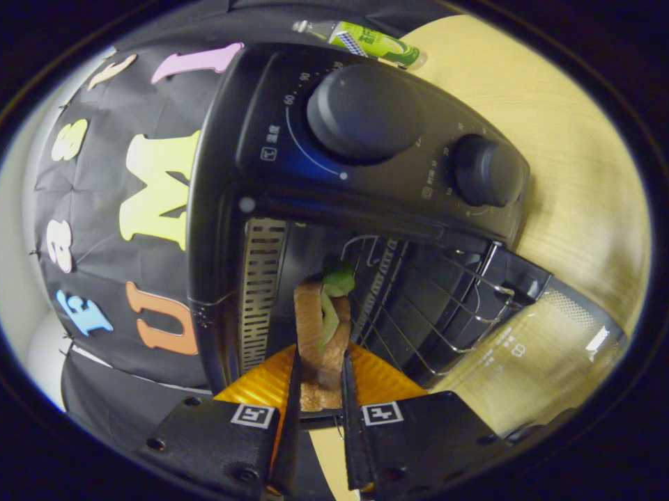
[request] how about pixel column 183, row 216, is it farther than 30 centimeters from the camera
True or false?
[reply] true
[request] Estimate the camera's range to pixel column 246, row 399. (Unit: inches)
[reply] 2.8
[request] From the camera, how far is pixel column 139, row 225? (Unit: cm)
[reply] 47.0
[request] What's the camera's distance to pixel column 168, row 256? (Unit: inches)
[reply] 19.9
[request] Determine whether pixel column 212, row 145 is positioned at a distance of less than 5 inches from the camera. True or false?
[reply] true
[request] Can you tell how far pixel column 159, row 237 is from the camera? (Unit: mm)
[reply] 489
